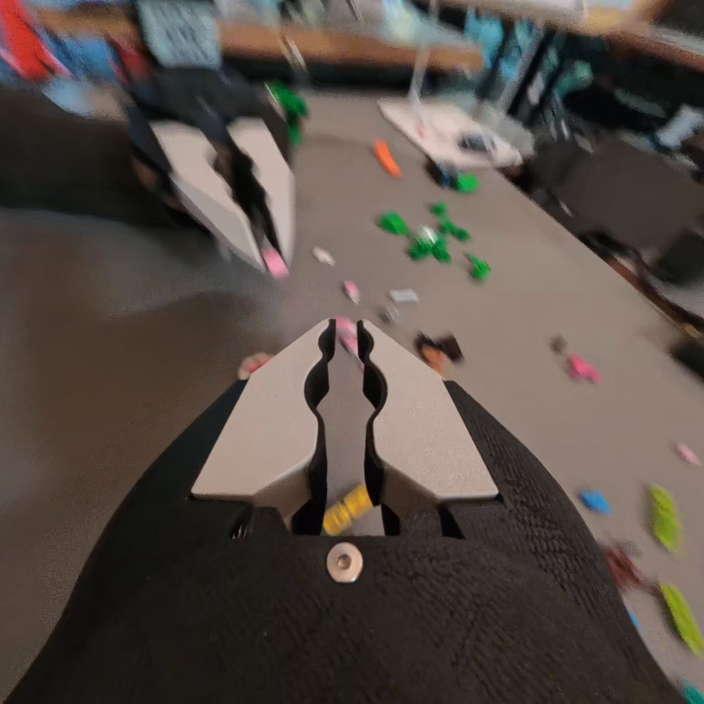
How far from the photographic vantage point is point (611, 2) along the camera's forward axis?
0.366 m

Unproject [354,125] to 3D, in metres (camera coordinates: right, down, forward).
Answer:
(0.003, -0.363, 0.486)

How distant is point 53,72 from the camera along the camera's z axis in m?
2.052

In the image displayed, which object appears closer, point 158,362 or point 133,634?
point 133,634

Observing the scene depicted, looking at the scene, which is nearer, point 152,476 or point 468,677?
point 468,677

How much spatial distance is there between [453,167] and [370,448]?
45.3cm

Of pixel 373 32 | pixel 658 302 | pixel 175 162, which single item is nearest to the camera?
pixel 175 162

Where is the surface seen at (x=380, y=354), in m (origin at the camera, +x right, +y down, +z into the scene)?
(0.010, 0.001, 0.109)

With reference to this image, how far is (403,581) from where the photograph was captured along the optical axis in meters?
0.048

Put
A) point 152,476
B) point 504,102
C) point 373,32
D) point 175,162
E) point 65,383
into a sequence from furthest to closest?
point 373,32 > point 504,102 > point 65,383 > point 175,162 > point 152,476

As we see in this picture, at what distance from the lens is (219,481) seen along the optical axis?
67 mm

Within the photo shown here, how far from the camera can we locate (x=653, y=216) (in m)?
0.388

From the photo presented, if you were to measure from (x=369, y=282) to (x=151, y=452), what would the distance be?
0.677 ft

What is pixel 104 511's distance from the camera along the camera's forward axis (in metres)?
0.153

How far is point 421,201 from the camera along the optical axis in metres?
0.376

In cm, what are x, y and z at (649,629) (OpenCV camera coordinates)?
(15.1, 14.1, 16.0)

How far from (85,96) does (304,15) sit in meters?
0.430

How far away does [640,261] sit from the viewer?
1.164ft

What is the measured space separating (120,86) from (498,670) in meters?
0.700

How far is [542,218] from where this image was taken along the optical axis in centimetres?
39.1

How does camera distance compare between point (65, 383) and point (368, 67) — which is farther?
point (368, 67)

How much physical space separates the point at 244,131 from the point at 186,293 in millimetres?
124
